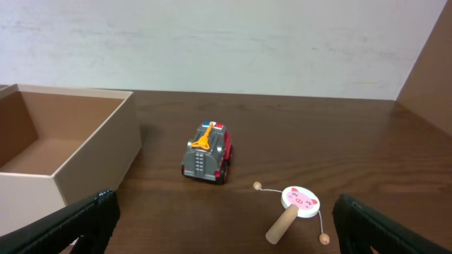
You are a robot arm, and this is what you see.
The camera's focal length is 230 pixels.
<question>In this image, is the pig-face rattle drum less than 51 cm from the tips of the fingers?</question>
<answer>yes</answer>
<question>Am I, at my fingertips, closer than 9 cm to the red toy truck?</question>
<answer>no</answer>
